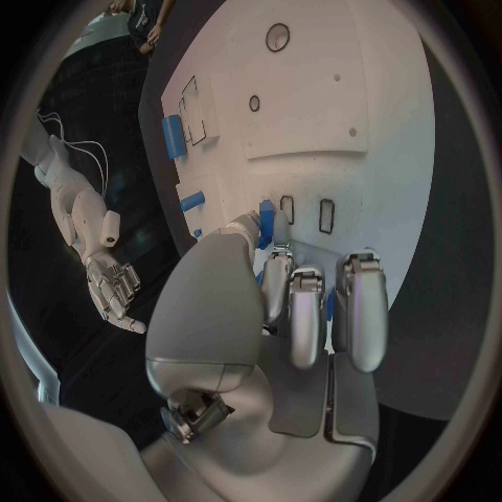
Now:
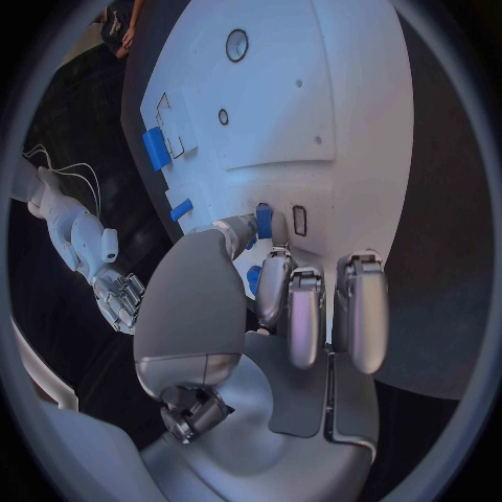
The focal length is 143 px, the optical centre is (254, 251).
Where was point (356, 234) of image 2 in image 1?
[382, 234]
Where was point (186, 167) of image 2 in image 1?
[203, 158]
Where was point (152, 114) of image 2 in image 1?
[173, 102]
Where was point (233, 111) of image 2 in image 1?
[266, 99]
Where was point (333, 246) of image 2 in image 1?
[357, 247]
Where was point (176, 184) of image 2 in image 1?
[188, 177]
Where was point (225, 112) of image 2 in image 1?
[257, 99]
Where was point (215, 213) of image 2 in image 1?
[229, 210]
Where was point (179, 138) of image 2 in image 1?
[202, 122]
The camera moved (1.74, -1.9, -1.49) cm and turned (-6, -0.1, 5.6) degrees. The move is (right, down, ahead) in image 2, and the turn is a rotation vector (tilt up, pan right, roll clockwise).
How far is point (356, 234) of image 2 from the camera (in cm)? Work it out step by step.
In image 1: (382, 234)
Lens distortion: too large to triangulate
Depth by eye ≈ 9.9 cm
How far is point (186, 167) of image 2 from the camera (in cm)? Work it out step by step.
In image 1: (203, 158)
Lens distortion: too large to triangulate
Depth by eye ≈ 19.3 cm
